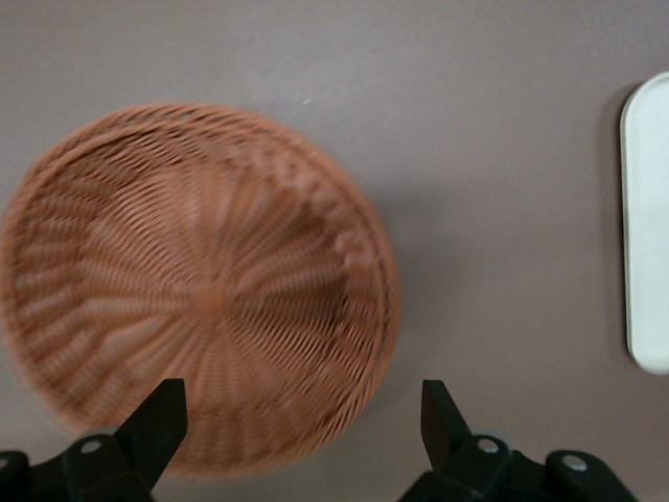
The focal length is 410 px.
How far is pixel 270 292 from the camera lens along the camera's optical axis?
0.339 m

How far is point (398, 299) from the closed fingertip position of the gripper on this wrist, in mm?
154

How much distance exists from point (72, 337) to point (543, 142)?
41.8cm

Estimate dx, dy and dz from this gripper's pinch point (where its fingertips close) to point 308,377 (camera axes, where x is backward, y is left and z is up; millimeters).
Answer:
(-194, 13, -54)

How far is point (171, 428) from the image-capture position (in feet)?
0.448

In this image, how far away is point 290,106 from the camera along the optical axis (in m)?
0.315

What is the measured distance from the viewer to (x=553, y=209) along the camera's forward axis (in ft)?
1.140

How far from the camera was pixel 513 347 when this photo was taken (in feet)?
1.240

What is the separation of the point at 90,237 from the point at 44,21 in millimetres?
158

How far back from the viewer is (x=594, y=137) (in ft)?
1.095

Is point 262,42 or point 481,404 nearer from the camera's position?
point 262,42

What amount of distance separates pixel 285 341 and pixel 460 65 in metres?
0.266

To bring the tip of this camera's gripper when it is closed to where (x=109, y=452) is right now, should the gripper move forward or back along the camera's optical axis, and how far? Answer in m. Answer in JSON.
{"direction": "back", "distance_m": 0.059}

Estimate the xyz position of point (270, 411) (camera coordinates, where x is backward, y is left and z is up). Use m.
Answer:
(-0.358, 0.059, -0.137)

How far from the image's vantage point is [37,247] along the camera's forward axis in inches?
11.58

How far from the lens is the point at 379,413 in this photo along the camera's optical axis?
0.388 meters

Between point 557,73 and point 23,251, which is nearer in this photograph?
point 23,251

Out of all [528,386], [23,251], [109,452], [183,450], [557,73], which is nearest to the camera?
[109,452]

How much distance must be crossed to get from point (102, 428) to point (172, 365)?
2.73 inches

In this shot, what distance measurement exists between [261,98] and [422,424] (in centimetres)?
26.2

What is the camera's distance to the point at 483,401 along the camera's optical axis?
0.390 meters

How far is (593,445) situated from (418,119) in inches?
14.52

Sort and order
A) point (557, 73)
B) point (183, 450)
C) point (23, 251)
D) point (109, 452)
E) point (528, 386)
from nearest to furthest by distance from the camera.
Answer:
1. point (109, 452)
2. point (23, 251)
3. point (557, 73)
4. point (183, 450)
5. point (528, 386)

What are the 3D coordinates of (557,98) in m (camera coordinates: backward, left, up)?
(-0.325, -0.178, 0.127)

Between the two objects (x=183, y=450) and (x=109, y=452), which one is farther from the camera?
(x=183, y=450)

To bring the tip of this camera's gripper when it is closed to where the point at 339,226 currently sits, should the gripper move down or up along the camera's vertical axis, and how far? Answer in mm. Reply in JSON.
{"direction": "up", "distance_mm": 76}

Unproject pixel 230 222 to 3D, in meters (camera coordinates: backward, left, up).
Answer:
(-0.321, 0.085, 0.027)
